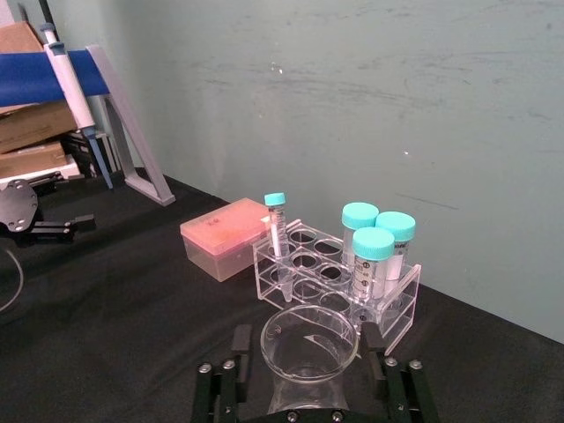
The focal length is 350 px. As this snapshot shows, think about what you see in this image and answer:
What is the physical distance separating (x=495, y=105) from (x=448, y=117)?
0.072m

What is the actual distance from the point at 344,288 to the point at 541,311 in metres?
0.483

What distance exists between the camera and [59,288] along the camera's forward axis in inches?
17.73

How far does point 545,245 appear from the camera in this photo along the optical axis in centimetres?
55.5

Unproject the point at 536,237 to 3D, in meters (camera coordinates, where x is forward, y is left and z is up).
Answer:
(0.559, -0.415, -0.042)

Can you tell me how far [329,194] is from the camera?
838mm

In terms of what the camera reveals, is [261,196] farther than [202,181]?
No

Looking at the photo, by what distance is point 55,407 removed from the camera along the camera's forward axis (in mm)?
310

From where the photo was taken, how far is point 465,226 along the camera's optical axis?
0.633 metres

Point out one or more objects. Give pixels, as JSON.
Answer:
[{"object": "beaker", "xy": [309, 348]}]

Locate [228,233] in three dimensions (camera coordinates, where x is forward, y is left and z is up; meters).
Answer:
(0.442, 0.067, -0.027)

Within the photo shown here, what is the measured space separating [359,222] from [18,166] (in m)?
1.775

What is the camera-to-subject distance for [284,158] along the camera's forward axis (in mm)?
898

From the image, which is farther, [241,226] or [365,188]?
[365,188]

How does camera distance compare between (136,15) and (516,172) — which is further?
(136,15)

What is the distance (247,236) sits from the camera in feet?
1.448

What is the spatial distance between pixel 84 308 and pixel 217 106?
2.416 feet

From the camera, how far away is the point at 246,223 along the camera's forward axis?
46.1 cm
